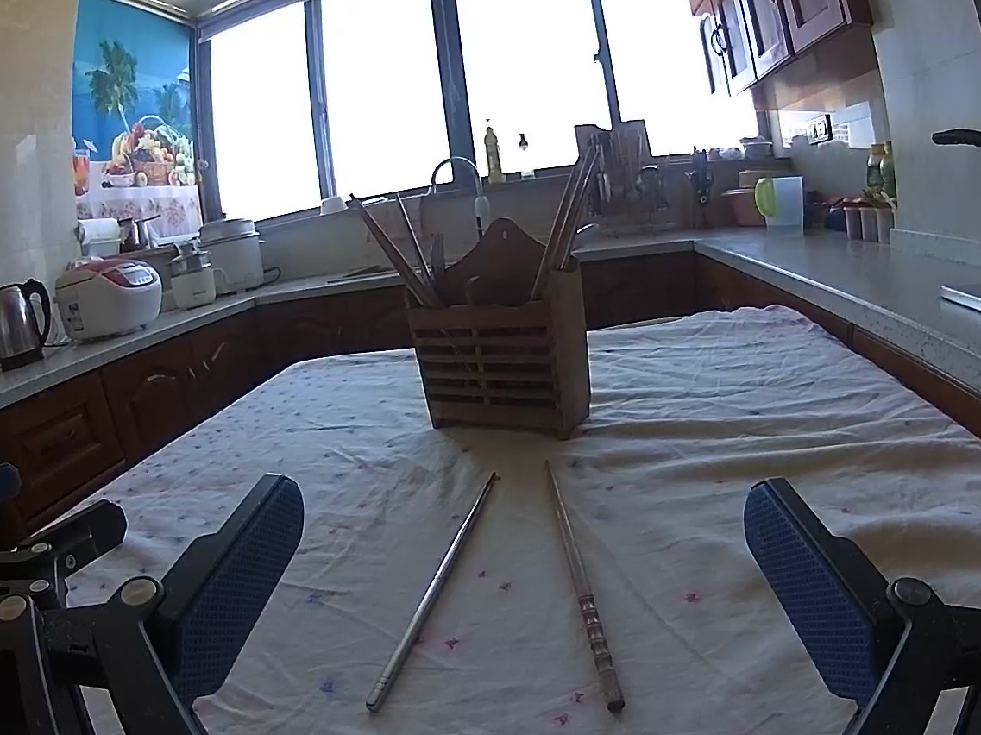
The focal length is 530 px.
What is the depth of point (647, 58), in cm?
203.5
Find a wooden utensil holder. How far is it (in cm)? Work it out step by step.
Position in the image: (497, 365)
Edge pixels: (423, 383), (586, 345)
Size in the image = sqrt((586 - 423)^2 + (383 - 345)^2) = 167 px
True size ≈ 15.6 cm
Distance from the camera = focal length * true size / size in the image = 530 * 15.6 / 167 = 49.5 cm
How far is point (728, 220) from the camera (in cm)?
181.7
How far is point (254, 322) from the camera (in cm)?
164.8
